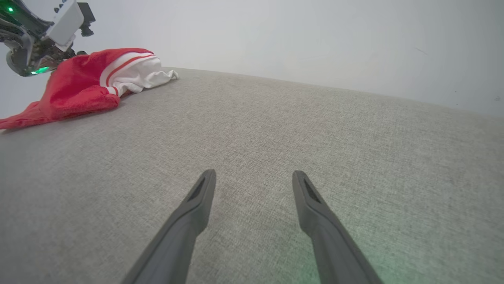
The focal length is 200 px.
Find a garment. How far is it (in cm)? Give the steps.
Position in the image: (89, 81)
Endpoints: (79, 55), (91, 112)
Size in pixels = sqrt((91 - 79)**2 + (112 - 55)**2) = 58 px
Actual size ~ 7.5 cm
Distance = focal length * actual size / size in pixels = 200 * 7.5 / 58 = 25.9 cm
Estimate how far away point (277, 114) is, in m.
0.208
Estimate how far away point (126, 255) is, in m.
0.109
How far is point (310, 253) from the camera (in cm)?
10.0
